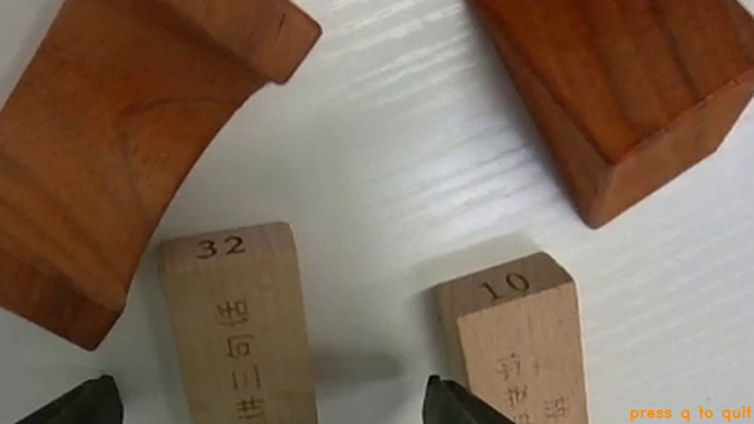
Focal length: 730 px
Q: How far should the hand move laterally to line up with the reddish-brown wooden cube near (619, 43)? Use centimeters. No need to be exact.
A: right by 6
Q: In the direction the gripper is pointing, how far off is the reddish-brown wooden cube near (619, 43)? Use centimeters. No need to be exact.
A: 2
